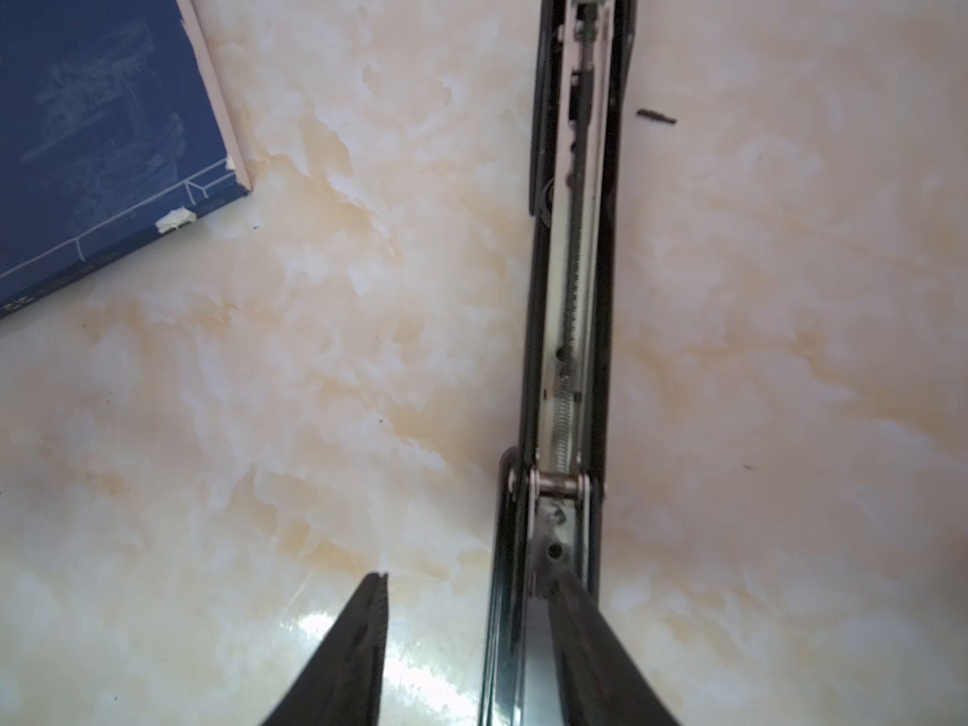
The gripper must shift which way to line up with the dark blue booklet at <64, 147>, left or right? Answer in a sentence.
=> The side of the gripper that the dark blue booklet at <64, 147> is on is the left.
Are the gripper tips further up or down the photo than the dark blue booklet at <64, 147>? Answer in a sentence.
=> In the photo, the gripper tips appear further down.
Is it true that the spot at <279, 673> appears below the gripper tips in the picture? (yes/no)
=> Yes.
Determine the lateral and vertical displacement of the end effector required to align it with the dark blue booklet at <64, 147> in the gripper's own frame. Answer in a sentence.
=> The alignment correction needed for the dark blue booklet at <64, 147> in gripper coordinates is 15.2 cm left and 8.7 cm up.
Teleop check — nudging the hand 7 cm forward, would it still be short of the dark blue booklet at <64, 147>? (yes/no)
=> Yes
